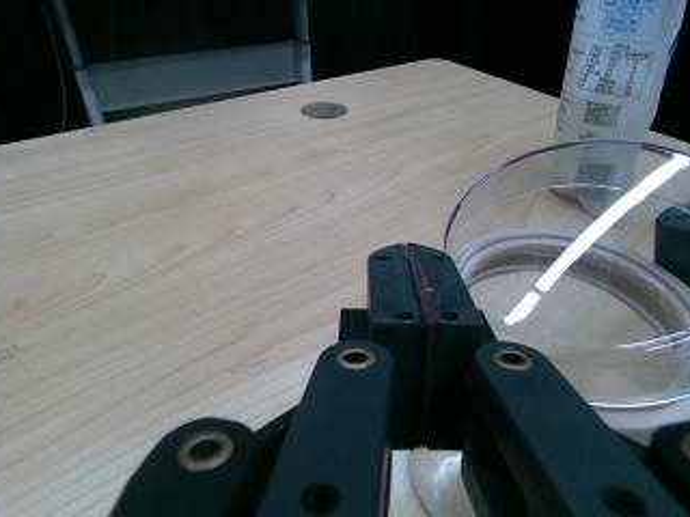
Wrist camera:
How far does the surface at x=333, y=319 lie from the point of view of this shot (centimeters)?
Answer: 25.6 centimeters.
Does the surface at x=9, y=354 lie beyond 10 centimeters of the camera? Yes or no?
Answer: Yes.
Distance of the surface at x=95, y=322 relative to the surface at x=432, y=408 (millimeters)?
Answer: 231 millimeters.
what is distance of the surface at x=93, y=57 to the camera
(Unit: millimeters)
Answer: 1478 millimeters.
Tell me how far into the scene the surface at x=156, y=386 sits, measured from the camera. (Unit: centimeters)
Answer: 22.2 centimeters.
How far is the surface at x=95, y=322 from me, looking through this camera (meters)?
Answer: 0.255 meters.
